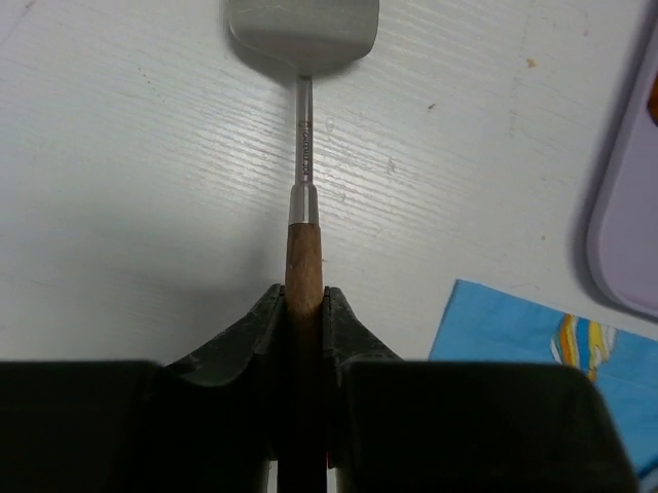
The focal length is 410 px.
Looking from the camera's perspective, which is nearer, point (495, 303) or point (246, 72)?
point (246, 72)

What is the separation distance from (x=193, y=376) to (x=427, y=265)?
14.1cm

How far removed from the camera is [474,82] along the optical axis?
0.609 ft

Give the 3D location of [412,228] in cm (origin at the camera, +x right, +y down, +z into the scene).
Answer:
(4.2, -1.0, 18.6)

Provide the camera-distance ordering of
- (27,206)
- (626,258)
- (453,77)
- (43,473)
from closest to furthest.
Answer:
(43,473) → (27,206) → (453,77) → (626,258)

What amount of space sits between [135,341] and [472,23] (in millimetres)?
205

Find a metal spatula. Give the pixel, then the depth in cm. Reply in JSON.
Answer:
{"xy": [303, 31], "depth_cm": 15.2}

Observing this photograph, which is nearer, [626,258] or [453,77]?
[453,77]

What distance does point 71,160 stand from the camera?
0.157 metres

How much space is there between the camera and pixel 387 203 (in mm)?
183

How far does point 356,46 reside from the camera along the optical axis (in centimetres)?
15.8

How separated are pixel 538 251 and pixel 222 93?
0.165 metres

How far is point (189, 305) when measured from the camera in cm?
17.0

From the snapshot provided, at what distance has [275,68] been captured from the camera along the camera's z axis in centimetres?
16.9

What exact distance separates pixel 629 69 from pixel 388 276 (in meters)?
0.161

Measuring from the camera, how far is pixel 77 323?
163 mm

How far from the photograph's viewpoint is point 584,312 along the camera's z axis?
20.7 cm

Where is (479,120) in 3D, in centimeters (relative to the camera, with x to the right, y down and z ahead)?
(7.4, -6.1, 18.8)
